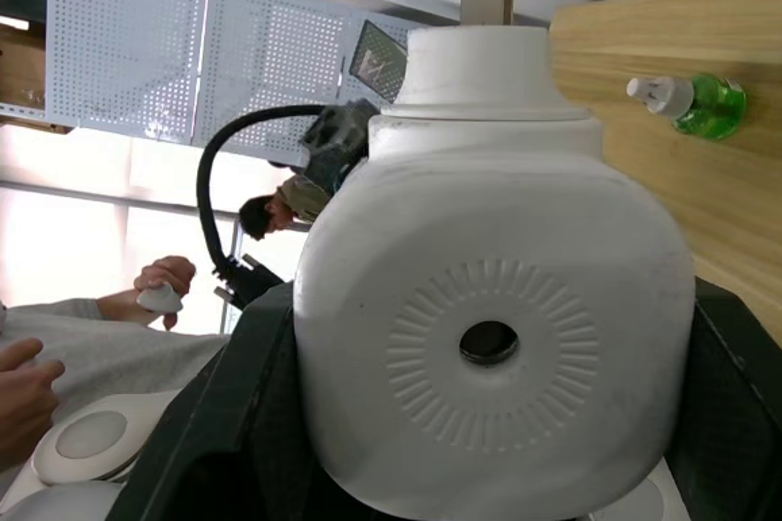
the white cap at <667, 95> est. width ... 2.5 centimeters
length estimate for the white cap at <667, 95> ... 3.9 centimeters
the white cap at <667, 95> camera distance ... 35.6 centimeters
